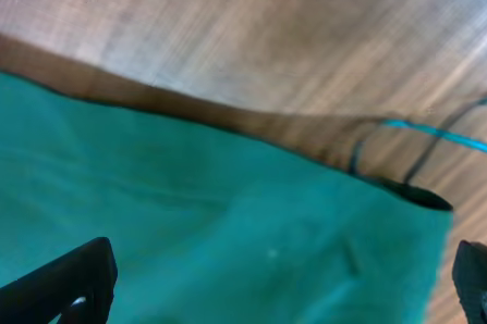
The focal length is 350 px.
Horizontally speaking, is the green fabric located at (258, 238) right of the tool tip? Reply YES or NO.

NO

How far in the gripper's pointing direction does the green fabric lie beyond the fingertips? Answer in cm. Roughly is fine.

Along the gripper's pointing direction, the green fabric lies ahead of the fingertips by 7 cm.

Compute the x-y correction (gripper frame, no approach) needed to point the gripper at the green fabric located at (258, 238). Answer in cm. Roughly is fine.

To line the gripper up with the green fabric located at (258, 238) in its own frame, it should move 2 cm left and 5 cm down.

